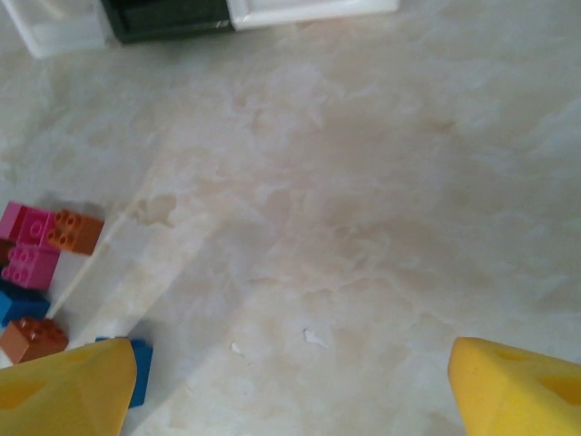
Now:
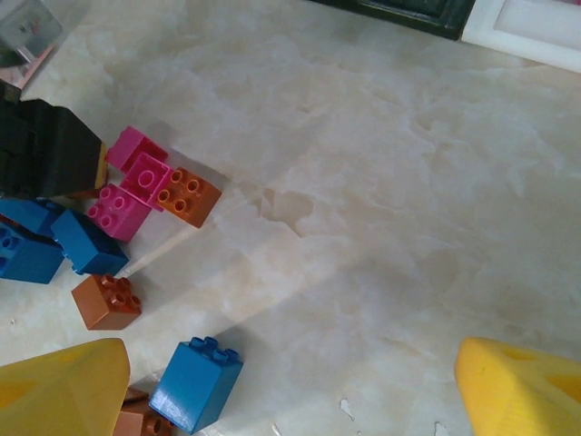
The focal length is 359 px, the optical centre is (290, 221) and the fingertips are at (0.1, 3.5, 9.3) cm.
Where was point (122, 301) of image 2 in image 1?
[41, 334]
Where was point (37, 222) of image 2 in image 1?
out of view
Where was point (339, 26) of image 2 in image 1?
[164, 56]
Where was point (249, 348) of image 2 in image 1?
[154, 332]
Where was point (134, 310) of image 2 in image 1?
[59, 340]
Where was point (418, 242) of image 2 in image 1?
[257, 194]
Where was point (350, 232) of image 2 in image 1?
[207, 207]
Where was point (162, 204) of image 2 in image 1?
[52, 243]
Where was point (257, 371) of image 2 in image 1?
[164, 349]
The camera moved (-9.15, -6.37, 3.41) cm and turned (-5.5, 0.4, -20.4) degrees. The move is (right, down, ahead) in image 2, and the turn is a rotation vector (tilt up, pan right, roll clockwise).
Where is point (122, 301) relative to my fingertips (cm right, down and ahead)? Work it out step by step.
Same point in image 1: (41, 334)
Lens distortion: small
Without the rotation = (41, 334) rotated by (5.5, -0.4, 20.4) degrees = (23, 206)
Shift in x = 23 - 122 = -99 px
Pixels from centre = 23 - 290 = -267 px
Depth = (focal length × move right - pixels from centre × move ahead) / shift = (359 × (-9.15) - (-267) × 3.41) / (-99) = (-3284.85 - (-910.47)) / (-99) = -2374.38 / (-99) = 24.0 cm
Right of the camera ≈ -11.4 cm
Down from the camera ≈ 5.3 cm
Offset = (right, down, depth) - fingertips = (-11.4, 5.3, 24.0) - (0.1, 3.5, 9.3) = (-11.5, 1.8, 14.7) cm
Is that point where the fingertips would close? no
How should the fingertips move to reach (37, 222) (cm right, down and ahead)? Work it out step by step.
Same point in image 1: out of view, so can't triangulate
Depth by eye ≈ 26.0 cm
Right of the camera ≈ -18.6 cm
Down from the camera ≈ 0.0 cm
Offset = (right, down, depth) - fingertips = (-18.6, 0.0, 26.0) - (0.1, 3.5, 9.3) = (-18.7, -3.5, 16.7) cm
Is that point where the fingertips would close? no
